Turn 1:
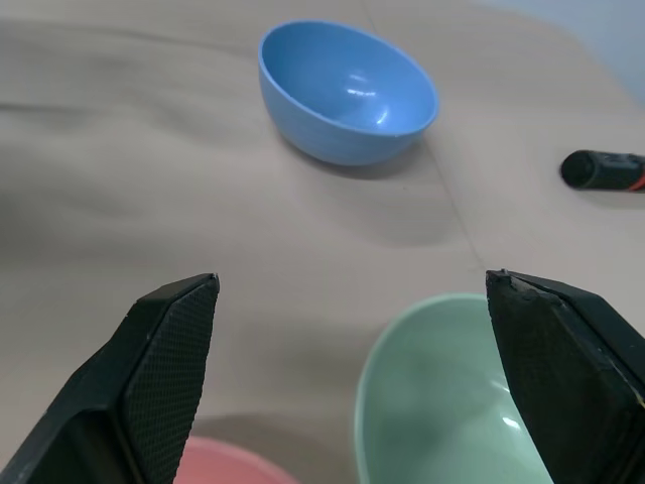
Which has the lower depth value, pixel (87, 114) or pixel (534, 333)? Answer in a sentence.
Pixel (534, 333) is closer.
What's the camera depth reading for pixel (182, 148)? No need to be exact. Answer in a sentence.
Pixel (182, 148) sits about 11 inches away.
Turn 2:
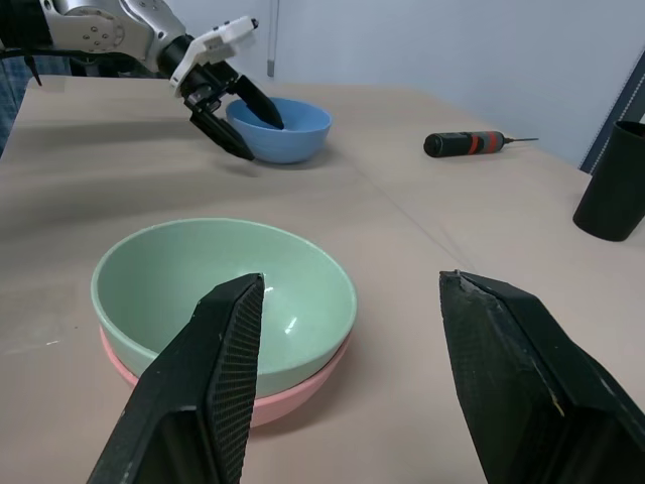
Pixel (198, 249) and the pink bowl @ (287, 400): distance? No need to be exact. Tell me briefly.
approx 5 inches
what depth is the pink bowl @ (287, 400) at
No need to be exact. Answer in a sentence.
I'd say 7 inches.
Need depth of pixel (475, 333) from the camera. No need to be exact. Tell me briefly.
About 3 inches from the camera.
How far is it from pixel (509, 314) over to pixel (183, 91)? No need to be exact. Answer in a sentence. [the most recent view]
It's about 17 inches.
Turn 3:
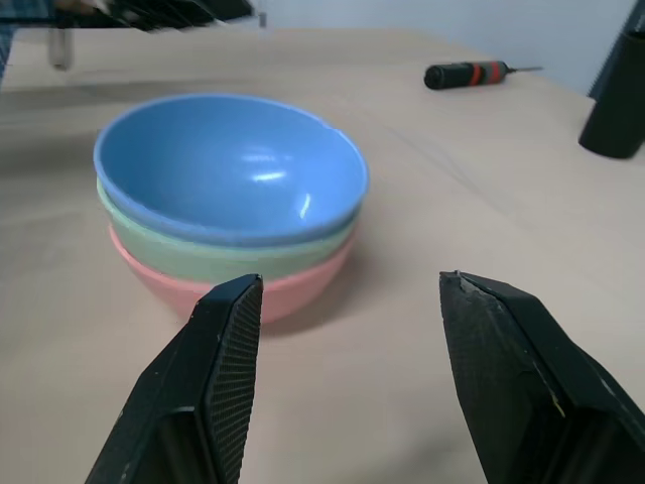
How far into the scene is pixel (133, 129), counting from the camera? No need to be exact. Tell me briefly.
Estimated at 8 inches.
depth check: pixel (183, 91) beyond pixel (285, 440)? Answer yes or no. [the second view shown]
Yes.
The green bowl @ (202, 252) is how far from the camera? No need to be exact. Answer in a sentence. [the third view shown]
The green bowl @ (202, 252) sits about 6 inches away.
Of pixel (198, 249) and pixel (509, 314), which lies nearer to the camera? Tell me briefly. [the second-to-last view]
Should be pixel (509, 314).
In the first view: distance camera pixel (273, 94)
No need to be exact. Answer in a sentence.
The camera is 10 inches from pixel (273, 94).
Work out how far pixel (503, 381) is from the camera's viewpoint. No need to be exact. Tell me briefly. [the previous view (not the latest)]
Somewhere near 3 inches.
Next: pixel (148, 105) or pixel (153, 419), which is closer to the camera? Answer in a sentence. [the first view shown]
Pixel (153, 419) is in front.
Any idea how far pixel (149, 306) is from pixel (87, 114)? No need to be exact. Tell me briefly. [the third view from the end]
approx 10 inches
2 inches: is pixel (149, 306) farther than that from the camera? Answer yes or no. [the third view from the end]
Yes.
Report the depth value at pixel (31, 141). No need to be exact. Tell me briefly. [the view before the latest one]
Approximately 18 inches.
